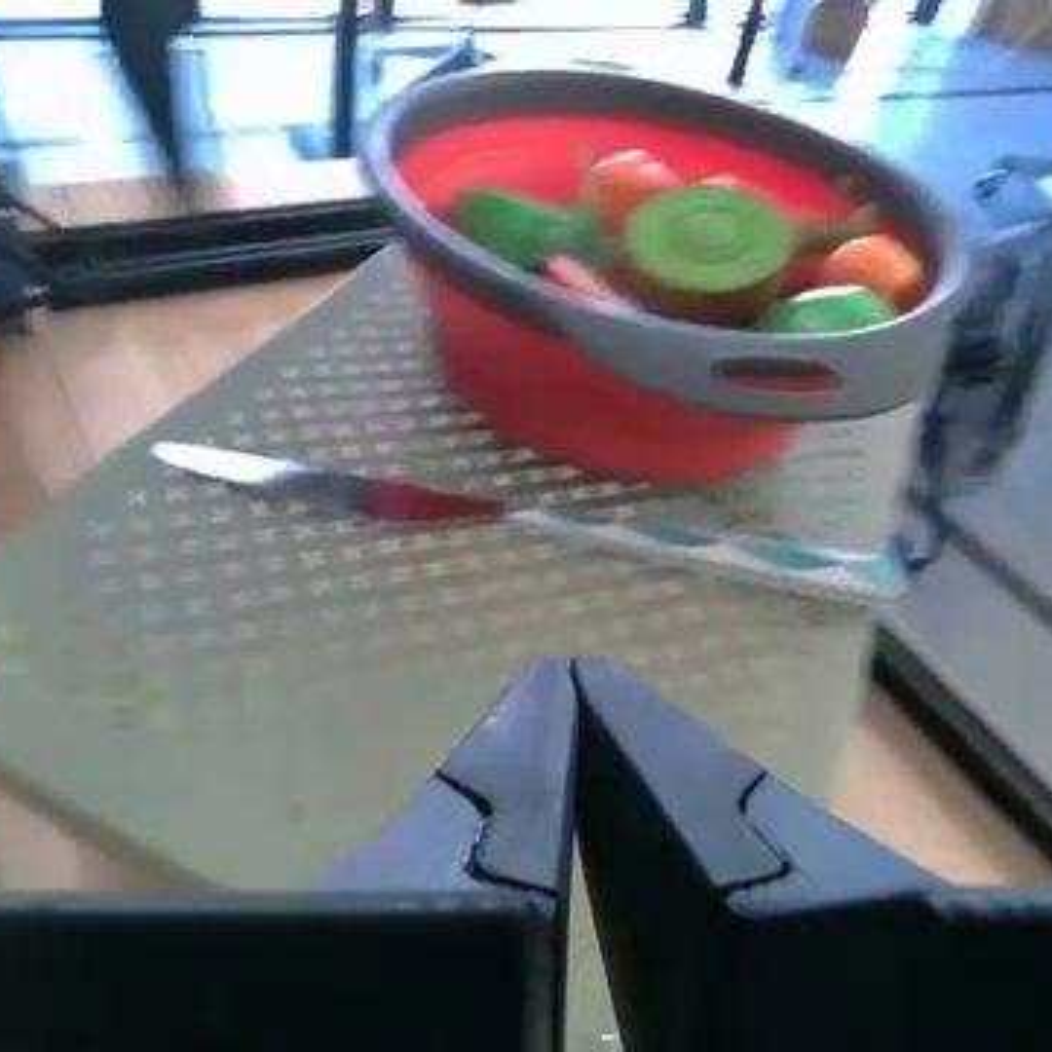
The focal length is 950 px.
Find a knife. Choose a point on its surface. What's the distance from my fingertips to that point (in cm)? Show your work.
Where the fingertips would meet: pixel (584, 687), depth ≈ 10.9 cm
Knife: pixel (813, 571), depth ≈ 29.0 cm
Forward = object depth - fingertip depth = 29.0 - 10.9 = 18.1 cm
Right of the fingertips ≈ 8.8 cm
Down from the fingertips ≈ -0.5 cm
Distance = √(forward² + right² + down²) = √(18.1² + 8.8² + (-0.5)²) = 20.1 cm
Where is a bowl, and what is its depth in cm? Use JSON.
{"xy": [489, 132], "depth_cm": 35.6}
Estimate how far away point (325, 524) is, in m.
0.284
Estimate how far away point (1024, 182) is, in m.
3.072
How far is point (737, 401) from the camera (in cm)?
22.3
